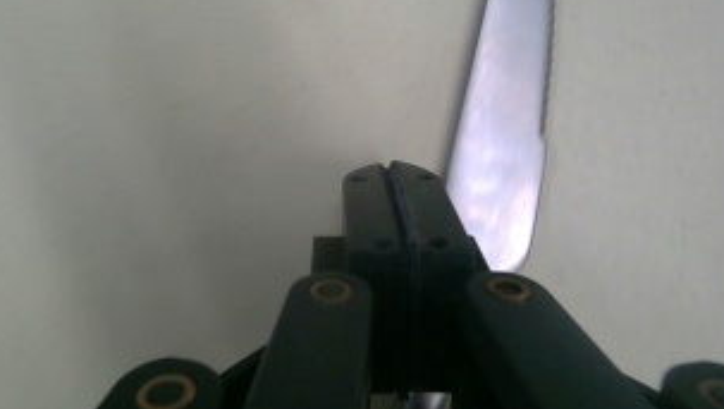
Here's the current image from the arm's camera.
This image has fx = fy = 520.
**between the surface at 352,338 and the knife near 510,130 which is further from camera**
the knife near 510,130

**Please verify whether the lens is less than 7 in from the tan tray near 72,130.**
yep

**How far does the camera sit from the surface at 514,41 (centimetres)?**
11.9 cm

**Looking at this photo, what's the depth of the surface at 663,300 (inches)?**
4.6 in

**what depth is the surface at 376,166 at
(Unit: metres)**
0.120 m

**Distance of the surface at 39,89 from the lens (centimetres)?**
12.6 cm

